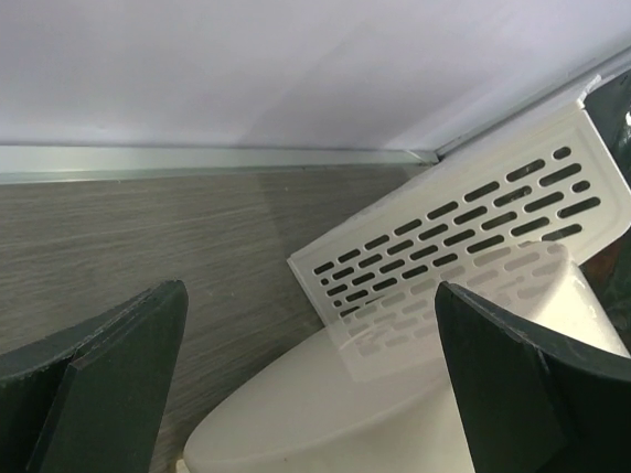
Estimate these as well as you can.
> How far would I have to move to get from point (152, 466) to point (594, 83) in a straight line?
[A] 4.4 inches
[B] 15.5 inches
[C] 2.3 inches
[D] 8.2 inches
[B] 15.5 inches
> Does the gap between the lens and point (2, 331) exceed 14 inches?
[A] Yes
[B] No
[B] No
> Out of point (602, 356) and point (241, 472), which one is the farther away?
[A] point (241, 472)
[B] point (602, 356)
[A] point (241, 472)
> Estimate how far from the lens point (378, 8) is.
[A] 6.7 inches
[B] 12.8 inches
[B] 12.8 inches
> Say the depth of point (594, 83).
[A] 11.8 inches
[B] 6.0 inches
[A] 11.8 inches
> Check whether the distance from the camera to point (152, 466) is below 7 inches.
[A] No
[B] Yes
[A] No
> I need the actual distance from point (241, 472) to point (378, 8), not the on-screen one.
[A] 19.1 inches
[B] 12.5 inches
[B] 12.5 inches
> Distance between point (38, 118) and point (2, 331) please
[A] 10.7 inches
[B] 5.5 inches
[B] 5.5 inches
